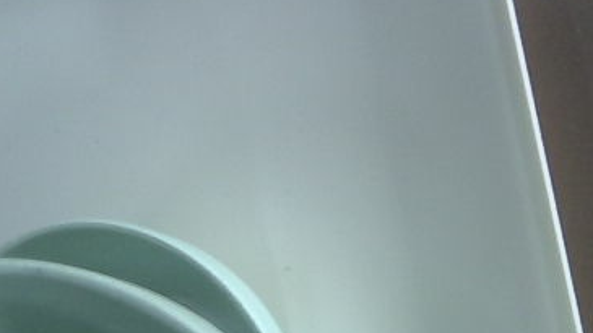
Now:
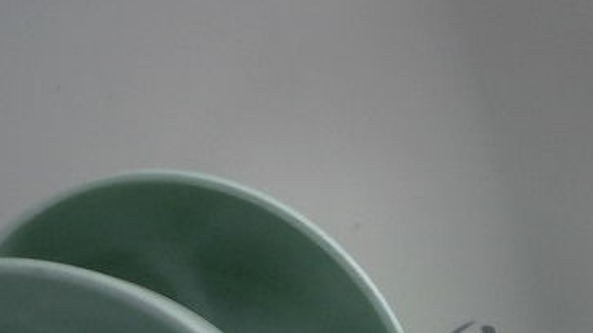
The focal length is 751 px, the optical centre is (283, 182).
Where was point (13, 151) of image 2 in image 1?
[19, 180]
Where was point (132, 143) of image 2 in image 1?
[113, 182]
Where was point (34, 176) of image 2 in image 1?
[34, 202]
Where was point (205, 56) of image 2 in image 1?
[176, 115]
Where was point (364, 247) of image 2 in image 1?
[292, 287]
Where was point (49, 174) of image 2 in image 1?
[46, 202]
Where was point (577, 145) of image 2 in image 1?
[471, 218]
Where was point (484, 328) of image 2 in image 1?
out of view
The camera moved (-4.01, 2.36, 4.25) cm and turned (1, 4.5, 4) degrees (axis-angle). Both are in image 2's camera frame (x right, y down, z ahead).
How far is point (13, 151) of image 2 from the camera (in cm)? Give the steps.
Same point in image 1: (19, 180)
Lens distortion: small
With the camera's turn undone = (19, 180) rotated by (-1, -4.5, -4) degrees = (-48, 214)
Parallax in y = 214 - 151 = 63 px
Pixels from centre = 214 - 182 = 32 px
Depth = (focal length * move down - pixels from centre * move ahead) / parallax = (751 * 2.36 - 32 * 4.25) / 63 = (1772.36 - 136) / 63 = 1636.36 / 63 = 26.0 cm
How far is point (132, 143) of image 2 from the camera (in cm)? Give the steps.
Same point in image 1: (113, 182)
Lens distortion: small
With the camera's turn undone = (113, 182) rotated by (-1, -4.5, -4) degrees = (51, 209)
Parallax in x = 51 - 132 = -81 px
Pixels from centre = 51 - 283 = -232 px
Depth = (focal length * move right - pixels from centre * move ahead) / parallax = (751 * (-4.01) - (-232) * 4.25) / (-81) = (-3011.51 - (-986)) / (-81) = -2025.51 / (-81) = 25.0 cm
